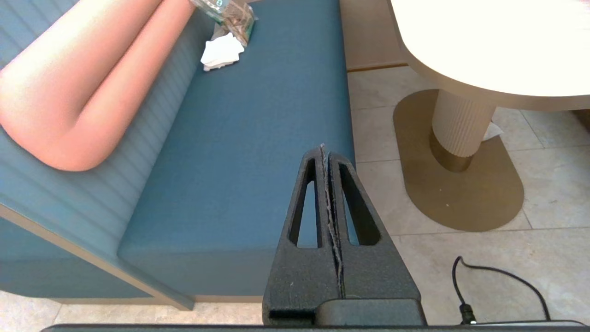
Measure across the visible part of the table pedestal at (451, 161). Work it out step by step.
Real size ≈ 38.9 cm
Edges: (404, 178), (502, 144)
Size in the image = sqrt((502 - 404)^2 + (178 - 144)^2) = 104 px
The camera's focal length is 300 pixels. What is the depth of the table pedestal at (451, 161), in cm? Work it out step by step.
Distance = focal length * real size / size in the image = 300 * 38.9 / 104 = 112.2 cm
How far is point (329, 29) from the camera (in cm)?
106.1
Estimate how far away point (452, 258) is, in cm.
90.7
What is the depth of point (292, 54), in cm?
100.5
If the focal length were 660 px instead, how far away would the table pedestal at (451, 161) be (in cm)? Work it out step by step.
Distance = focal length * real size / size in the image = 660 * 38.9 / 104 = 246.9 cm
